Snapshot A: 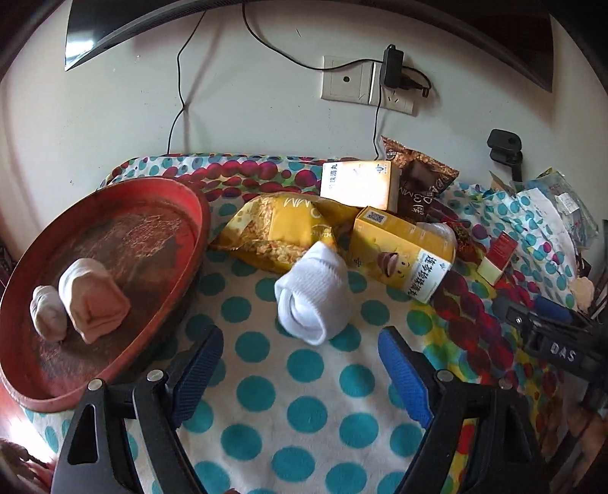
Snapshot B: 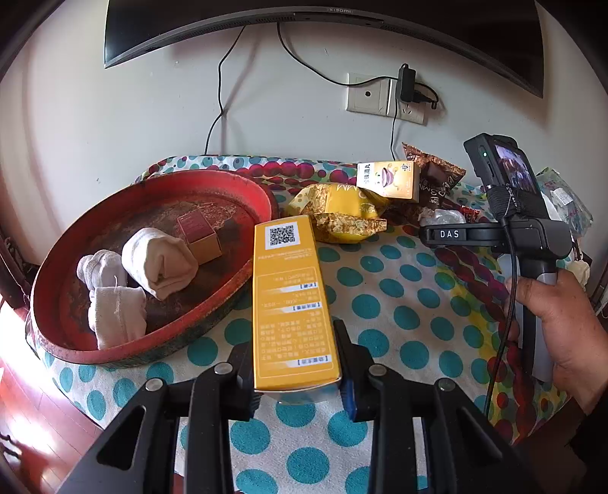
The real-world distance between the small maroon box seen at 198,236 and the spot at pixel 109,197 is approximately 24.2 cm.
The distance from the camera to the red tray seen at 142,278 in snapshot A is 19.0 cm.
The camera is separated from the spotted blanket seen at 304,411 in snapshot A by 12.5 cm.
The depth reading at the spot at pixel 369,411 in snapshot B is 6.0 cm.
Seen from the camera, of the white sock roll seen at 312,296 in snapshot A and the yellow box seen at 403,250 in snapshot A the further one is the yellow box.
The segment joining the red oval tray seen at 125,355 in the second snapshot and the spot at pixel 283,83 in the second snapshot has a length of 49.8 cm.
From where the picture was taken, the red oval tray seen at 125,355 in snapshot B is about 10.6 cm away.
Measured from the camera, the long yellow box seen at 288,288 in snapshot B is 9.4 cm away.
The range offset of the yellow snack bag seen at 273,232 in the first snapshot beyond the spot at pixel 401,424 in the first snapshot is 7.5 cm.
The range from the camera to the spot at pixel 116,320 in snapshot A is 14.6 cm.
